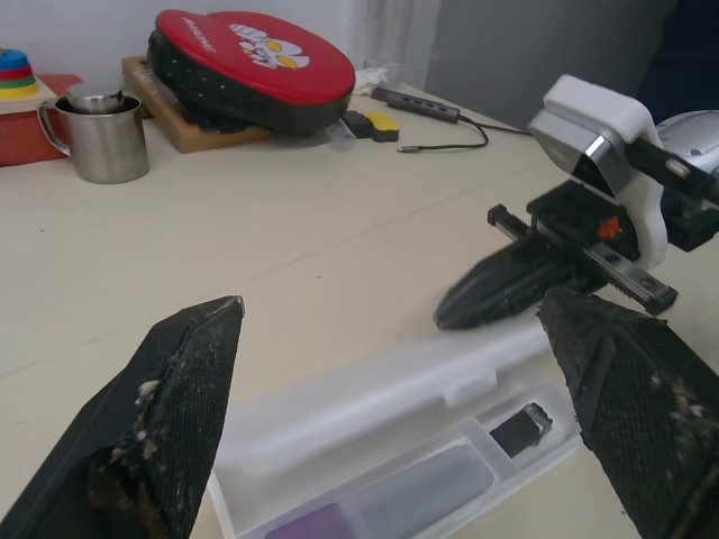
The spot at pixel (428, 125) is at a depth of 670 mm.
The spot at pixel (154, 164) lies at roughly 476 mm from the camera.
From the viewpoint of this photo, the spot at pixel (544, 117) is 181 mm away.
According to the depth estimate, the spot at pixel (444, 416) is 259 mm from the camera.
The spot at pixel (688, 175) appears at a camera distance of 152 mm.
